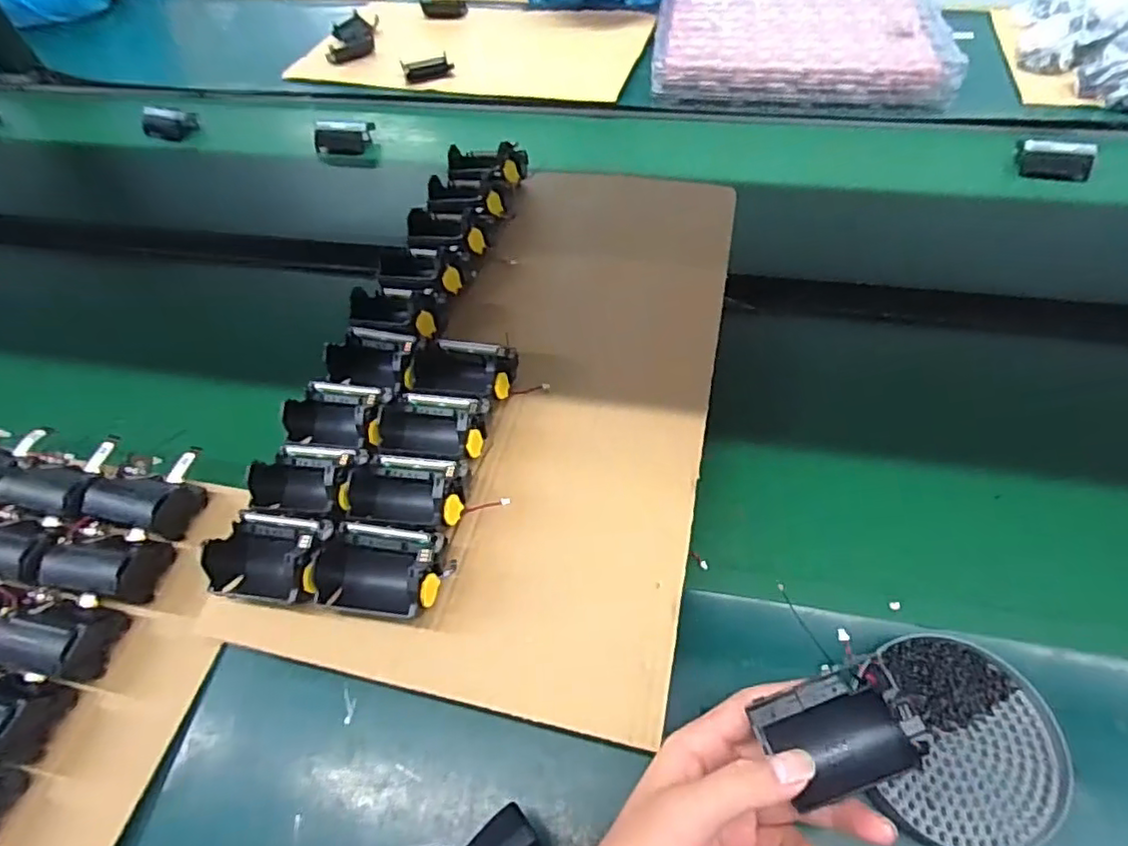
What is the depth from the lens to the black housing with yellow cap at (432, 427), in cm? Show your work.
Opposite edges: (378, 423), (487, 433)
Real size across the line of sight ~ 7.8 cm
Size in pixels = sqrt((487 - 378)**2 + (433 - 423)**2) = 109 px
Focal length ~ 630 px
Depth = focal length * real size / size in pixels = 630 * 7.8 / 109 = 45.1 cm
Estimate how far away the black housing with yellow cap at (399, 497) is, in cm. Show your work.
Opposite edges: (347, 487), (465, 498)
Real size across the line of sight ~ 7.9 cm
Size in pixels = sqrt((465 - 347)**2 + (498 - 487)**2) = 119 px
Depth = focal length * real size / size in pixels = 630 * 7.9 / 119 = 41.8 cm
